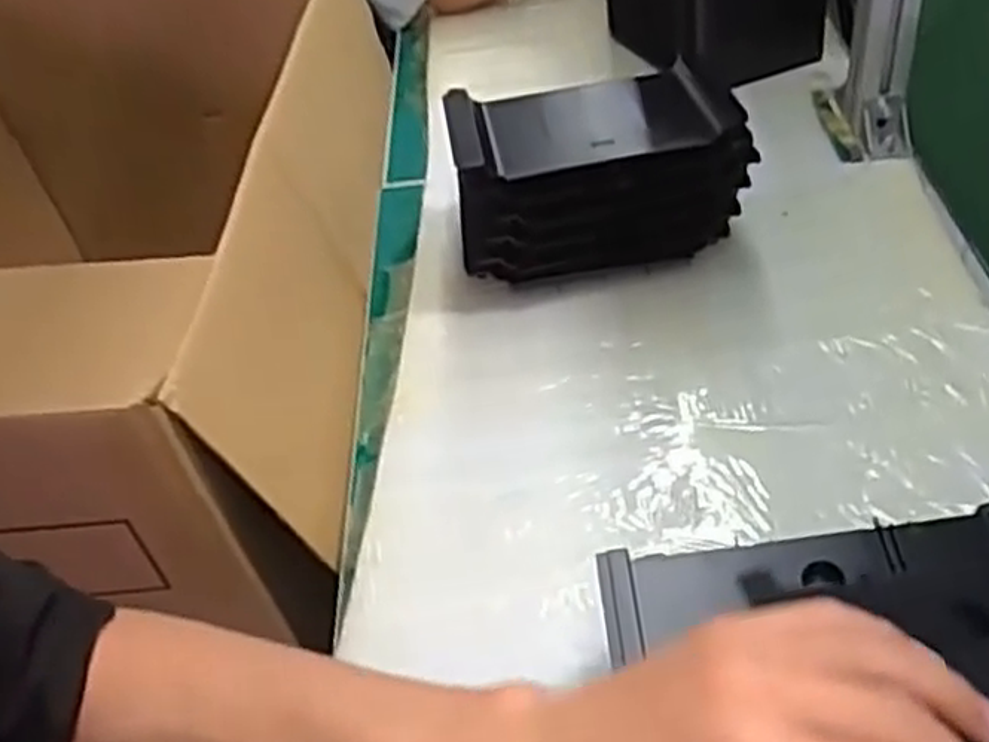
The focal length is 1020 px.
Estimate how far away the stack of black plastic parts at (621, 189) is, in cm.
71.2
